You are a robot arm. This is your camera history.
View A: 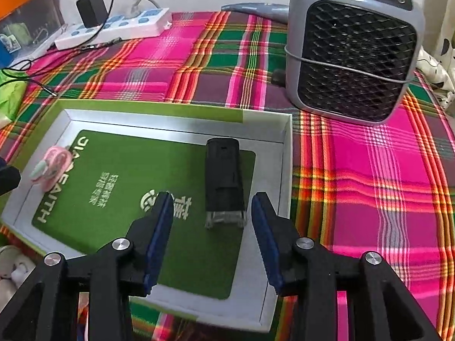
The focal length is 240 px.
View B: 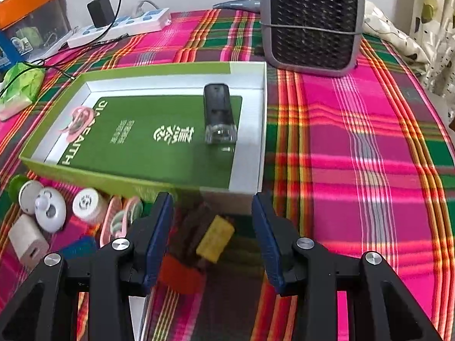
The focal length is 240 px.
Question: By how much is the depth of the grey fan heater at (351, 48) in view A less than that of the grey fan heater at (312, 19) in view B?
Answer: 6.1 cm.

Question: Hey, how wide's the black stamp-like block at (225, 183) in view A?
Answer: 2.5 cm.

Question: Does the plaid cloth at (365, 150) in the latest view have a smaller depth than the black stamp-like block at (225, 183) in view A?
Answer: Nope.

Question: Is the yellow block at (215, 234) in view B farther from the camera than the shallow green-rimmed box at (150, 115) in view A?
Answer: Nope.

